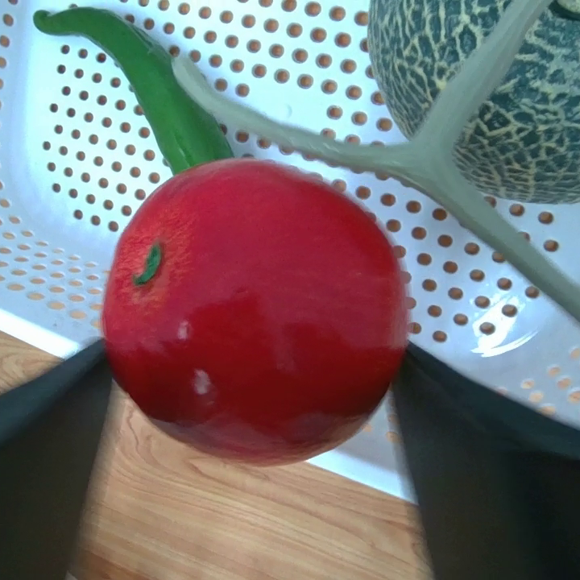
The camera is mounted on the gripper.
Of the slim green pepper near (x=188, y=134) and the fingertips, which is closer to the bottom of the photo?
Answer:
The fingertips are closer to the bottom edge than the slim green pepper near (x=188, y=134).
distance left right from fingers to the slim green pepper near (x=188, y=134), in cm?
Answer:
Roughly 2.7 cm to the left for the slim green pepper near (x=188, y=134).
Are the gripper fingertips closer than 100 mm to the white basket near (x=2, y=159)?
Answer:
nope
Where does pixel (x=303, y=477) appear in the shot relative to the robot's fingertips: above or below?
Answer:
In the shot, pixel (x=303, y=477) is below the robot's fingertips.
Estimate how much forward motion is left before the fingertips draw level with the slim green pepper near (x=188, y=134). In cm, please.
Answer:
About 11.6 cm along the axis.
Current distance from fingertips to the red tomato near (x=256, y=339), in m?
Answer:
0.047 m from the fingertips.
